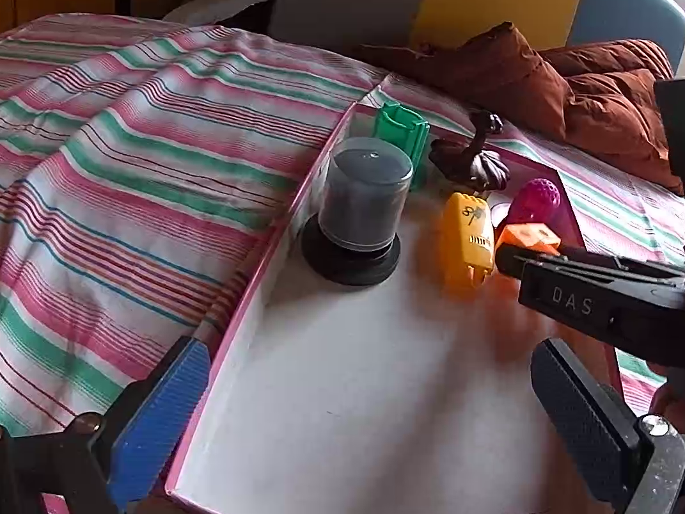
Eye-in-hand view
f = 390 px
wondering how long the yellow toy at pixel (466,229) is
6.3 centimetres.

What distance is the yellow toy at pixel (466,229) from the camera at?
22.3 centimetres.

Estimate the camera's range to the tray at pixel (377,422).
16.0 centimetres.

